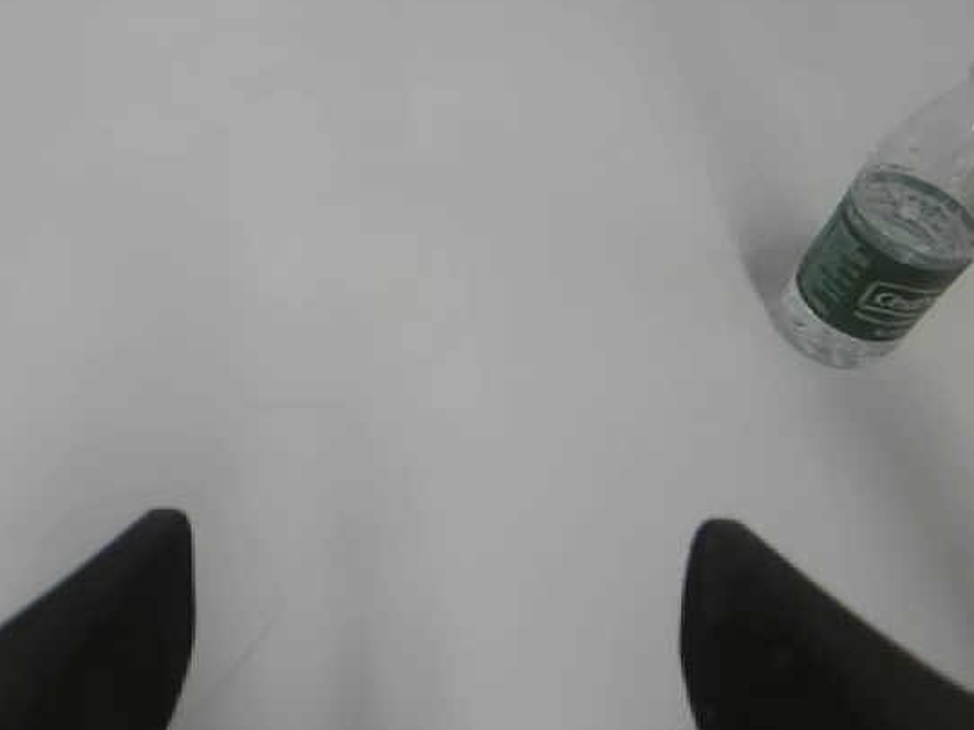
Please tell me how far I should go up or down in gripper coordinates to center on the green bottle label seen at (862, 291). The up/down offset of the green bottle label seen at (862, 291) from the tool axis, in the gripper's own frame, is 2.2 inches down.
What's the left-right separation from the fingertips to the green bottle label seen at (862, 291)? For the green bottle label seen at (862, 291): 7.4 inches to the right.
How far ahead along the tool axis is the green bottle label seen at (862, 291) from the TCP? Roughly 11.1 inches.
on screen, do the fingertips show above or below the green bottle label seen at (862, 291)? In the picture, the fingertips are below the green bottle label seen at (862, 291).
